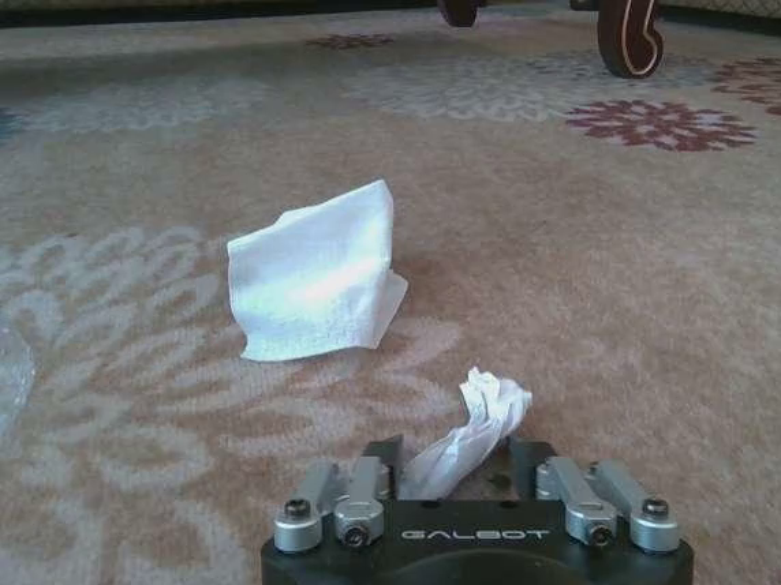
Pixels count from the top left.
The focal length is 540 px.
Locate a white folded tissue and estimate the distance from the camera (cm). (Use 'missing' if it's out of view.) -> (x=317, y=289), 28 centimetres
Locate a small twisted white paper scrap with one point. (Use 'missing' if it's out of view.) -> (x=478, y=411)
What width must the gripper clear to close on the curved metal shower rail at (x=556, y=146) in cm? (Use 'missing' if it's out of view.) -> missing
